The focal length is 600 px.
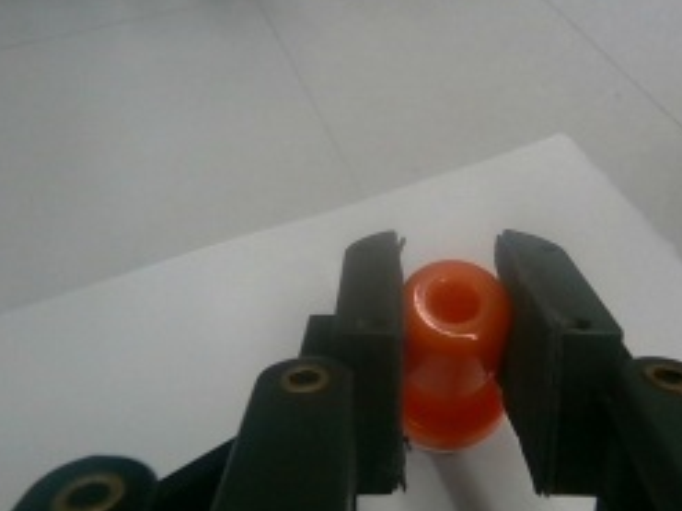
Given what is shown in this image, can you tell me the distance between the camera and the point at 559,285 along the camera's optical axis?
7.6cm

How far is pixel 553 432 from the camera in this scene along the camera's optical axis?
69 millimetres

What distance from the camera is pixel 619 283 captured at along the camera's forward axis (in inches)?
5.12

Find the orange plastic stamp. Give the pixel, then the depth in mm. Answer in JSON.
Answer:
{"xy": [451, 357], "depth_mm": 79}

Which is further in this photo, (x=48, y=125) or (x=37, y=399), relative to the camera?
(x=48, y=125)

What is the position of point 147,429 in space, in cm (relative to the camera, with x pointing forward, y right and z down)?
(11.9, -3.7, 3.3)

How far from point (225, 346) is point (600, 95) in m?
0.13

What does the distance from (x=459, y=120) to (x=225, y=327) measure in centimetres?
8.6

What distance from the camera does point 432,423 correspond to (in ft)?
0.30

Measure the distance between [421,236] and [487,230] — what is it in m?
0.02

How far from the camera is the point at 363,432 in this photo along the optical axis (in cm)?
7.4

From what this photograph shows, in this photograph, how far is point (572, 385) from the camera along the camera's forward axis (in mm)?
68

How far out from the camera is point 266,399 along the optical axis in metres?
0.07

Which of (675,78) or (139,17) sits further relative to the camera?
(139,17)

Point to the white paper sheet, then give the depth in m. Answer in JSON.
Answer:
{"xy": [156, 363], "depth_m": 0.127}

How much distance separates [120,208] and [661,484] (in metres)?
0.14

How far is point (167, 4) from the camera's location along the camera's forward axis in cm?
20.9

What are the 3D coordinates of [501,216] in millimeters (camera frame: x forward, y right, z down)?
(144, 39, -9)

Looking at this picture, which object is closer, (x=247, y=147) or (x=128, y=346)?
(x=128, y=346)
